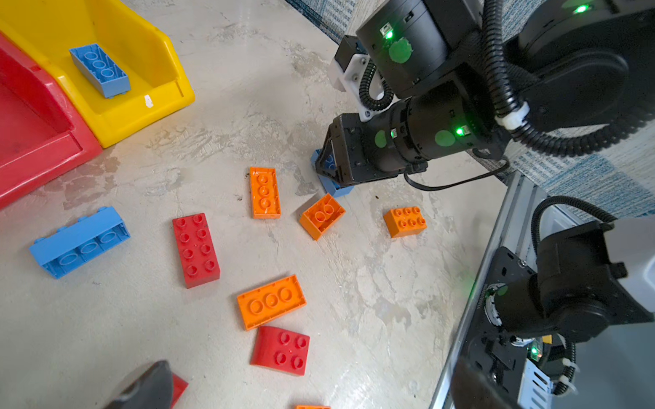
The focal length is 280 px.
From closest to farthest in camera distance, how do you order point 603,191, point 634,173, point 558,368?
point 558,368 → point 634,173 → point 603,191

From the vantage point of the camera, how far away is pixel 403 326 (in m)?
0.324

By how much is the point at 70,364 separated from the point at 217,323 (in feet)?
0.361

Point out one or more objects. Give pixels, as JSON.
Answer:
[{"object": "gripped blue brick", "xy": [334, 188]}]

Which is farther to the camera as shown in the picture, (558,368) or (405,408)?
(558,368)

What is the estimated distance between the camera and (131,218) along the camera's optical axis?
0.276m

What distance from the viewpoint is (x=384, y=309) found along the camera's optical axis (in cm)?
32.7

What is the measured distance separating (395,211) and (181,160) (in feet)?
0.888

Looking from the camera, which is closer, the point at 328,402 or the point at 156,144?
the point at 328,402

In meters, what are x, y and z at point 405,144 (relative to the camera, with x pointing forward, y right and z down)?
(0.264, 0.070, -0.051)

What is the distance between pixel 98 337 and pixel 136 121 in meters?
0.197

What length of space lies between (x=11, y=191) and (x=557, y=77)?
0.396 m

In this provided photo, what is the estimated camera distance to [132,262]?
0.844ft

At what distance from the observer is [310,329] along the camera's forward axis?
0.285 metres

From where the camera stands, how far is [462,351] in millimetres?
331

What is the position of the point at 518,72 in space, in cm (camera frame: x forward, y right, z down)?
(17.4, 11.2, -7.3)

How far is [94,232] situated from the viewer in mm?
229

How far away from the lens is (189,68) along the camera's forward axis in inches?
15.67
